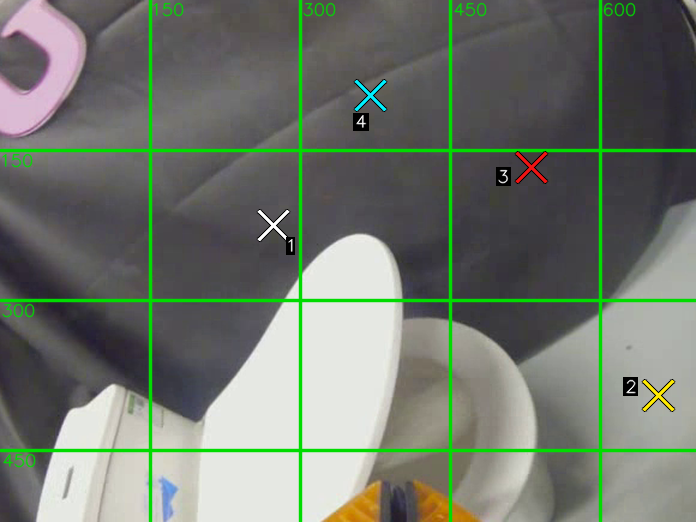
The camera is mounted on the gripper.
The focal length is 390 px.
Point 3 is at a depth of 49.8 cm.
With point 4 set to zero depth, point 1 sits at 10.1 cm.
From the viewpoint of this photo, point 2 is 38.2 cm away.
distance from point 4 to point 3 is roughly 25.2 cm
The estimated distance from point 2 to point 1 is 63.0 cm.
